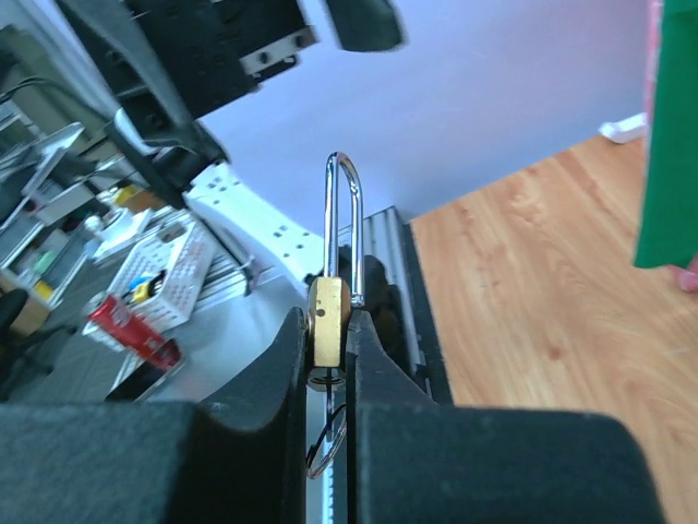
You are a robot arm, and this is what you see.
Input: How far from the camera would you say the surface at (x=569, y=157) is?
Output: About 69.6 cm
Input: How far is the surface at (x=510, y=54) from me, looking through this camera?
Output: About 67.8 cm
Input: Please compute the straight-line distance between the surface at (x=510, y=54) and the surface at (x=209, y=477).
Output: About 75.4 cm
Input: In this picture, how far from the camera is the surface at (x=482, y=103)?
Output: About 72.2 cm
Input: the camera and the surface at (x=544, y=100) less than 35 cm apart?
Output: No
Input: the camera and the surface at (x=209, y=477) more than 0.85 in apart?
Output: Yes
